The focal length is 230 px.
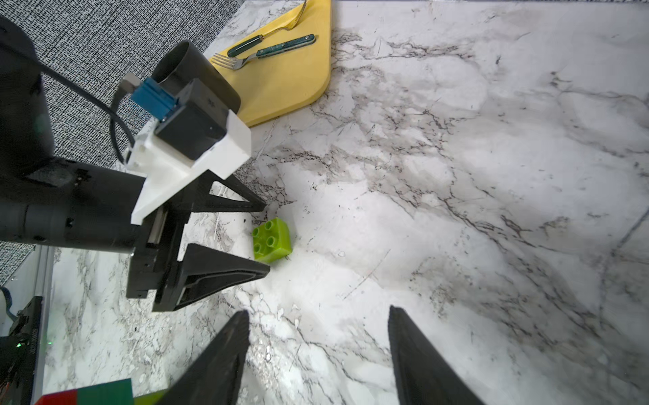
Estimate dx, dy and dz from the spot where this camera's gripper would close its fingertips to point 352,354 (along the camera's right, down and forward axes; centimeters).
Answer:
(2.5, 5.8, 7.2)

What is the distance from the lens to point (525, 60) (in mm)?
192

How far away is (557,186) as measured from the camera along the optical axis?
151mm

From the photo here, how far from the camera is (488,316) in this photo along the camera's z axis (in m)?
0.141

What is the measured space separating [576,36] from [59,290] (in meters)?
0.779

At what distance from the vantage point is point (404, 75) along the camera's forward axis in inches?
9.67

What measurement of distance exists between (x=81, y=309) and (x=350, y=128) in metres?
0.487

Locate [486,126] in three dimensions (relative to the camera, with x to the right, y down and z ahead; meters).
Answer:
(0.140, -0.053, 0.186)

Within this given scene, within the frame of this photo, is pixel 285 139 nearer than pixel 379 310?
No

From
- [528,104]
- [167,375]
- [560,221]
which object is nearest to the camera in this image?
[560,221]

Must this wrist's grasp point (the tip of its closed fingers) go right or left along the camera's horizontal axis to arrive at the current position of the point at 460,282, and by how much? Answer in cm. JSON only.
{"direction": "right", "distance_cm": 9.7}

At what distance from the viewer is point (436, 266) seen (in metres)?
0.164

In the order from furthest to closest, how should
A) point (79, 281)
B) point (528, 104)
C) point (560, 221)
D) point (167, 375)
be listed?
point (79, 281) → point (167, 375) → point (528, 104) → point (560, 221)

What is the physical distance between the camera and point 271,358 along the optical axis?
193 mm

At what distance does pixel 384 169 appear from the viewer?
213 mm

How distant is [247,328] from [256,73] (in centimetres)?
39.4

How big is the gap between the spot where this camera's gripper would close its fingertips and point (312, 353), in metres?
0.107

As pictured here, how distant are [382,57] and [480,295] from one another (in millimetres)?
250

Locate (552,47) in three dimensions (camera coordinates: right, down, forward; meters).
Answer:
(0.194, -0.114, 0.186)

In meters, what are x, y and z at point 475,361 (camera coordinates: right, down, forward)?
(0.095, 0.093, 0.136)

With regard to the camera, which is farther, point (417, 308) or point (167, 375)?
point (167, 375)

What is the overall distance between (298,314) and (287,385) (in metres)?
0.048

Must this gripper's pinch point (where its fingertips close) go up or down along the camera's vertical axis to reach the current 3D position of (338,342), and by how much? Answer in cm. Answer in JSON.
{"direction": "down", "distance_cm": 5.4}

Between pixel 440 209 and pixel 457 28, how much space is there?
19.1 cm

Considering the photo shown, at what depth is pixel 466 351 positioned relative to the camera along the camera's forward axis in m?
0.140

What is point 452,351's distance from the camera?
0.468ft

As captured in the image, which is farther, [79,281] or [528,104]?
[79,281]
